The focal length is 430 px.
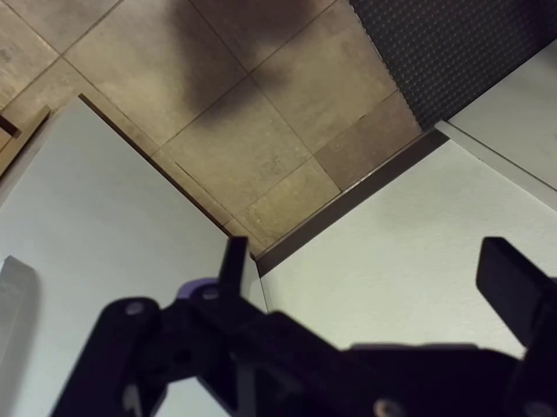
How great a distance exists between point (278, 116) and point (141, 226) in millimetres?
590

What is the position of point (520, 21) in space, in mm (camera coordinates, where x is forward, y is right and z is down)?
(1377, 791, -613)

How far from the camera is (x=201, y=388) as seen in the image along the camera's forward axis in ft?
2.525

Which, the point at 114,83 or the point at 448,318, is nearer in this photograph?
the point at 448,318

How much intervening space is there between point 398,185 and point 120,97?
2.969ft

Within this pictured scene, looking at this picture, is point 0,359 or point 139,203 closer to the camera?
point 0,359

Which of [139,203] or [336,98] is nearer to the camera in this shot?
[139,203]

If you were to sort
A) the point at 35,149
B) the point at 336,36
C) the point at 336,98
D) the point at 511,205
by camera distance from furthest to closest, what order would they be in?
the point at 336,98, the point at 336,36, the point at 511,205, the point at 35,149

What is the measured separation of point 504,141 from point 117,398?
1408 millimetres

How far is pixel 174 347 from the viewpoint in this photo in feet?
0.373

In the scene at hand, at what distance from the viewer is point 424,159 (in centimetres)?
142.7

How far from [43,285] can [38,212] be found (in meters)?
0.149

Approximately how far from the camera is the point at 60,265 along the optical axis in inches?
25.94

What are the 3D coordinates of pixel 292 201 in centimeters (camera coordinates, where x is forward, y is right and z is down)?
(152.7, 4.9, -2.6)

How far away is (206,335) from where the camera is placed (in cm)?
11.1

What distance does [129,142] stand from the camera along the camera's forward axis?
1.272m

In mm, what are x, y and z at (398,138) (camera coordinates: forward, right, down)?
(1500, 427, -250)

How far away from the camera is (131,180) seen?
3.540 ft

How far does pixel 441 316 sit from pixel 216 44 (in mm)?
931

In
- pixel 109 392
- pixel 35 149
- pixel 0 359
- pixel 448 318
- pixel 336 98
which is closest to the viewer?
pixel 109 392

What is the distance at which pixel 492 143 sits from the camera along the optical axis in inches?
51.06

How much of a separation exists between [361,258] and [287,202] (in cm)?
36.1

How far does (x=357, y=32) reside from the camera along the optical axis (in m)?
1.271
